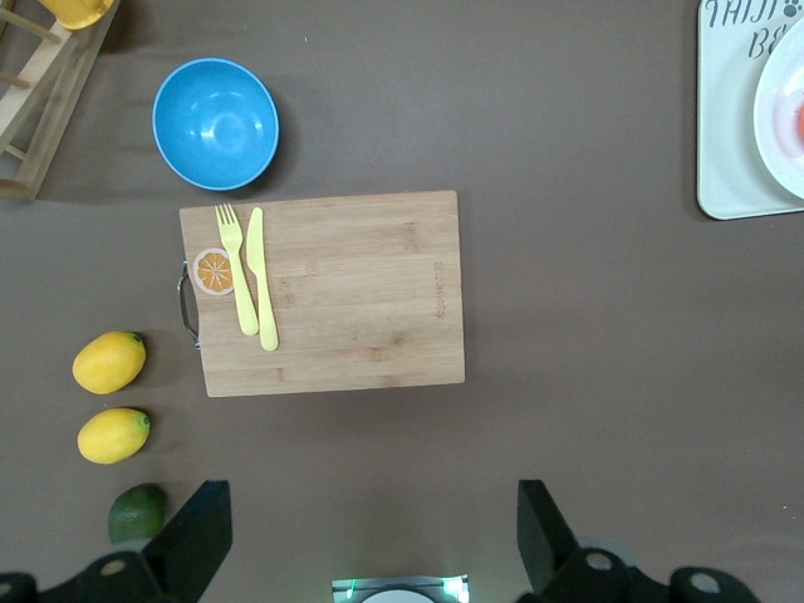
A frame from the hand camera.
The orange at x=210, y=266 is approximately 4.6 centimeters in width.
